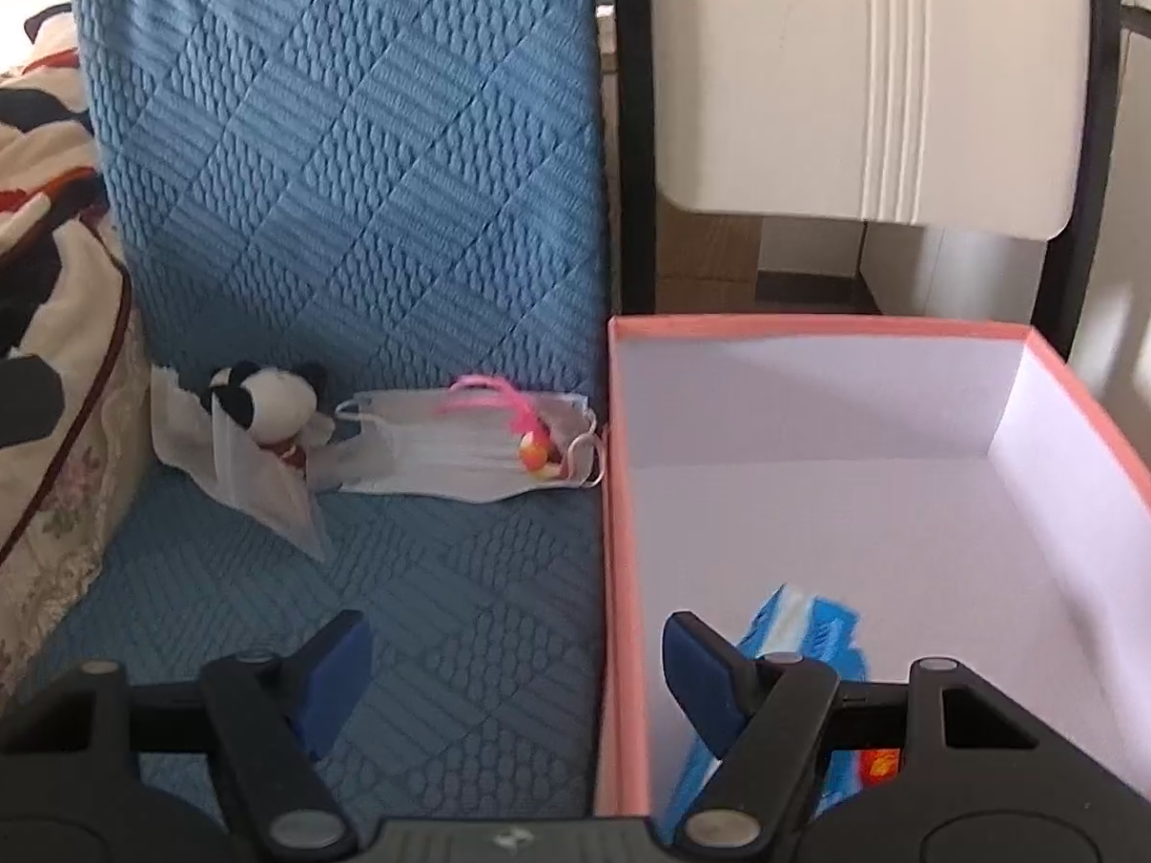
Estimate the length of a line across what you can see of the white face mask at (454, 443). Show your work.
Actual span ≈ 6.4 cm
Opposite edges: (453, 498), (456, 408)
Span in the image = √((456 - 453)² + (498 - 408)²) = 90 px
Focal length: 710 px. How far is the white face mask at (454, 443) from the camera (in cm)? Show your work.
Depth = focal length · actual span / span in the image = 710 · 6.4 / 90 = 50.5 cm
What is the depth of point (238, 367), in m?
0.481
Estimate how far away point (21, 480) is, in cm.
36.9
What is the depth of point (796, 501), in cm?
44.6
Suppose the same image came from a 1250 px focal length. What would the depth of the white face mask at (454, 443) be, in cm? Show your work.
Depth = focal length · actual span / span in the image = 1250 · 6.4 / 90 = 88.9 cm
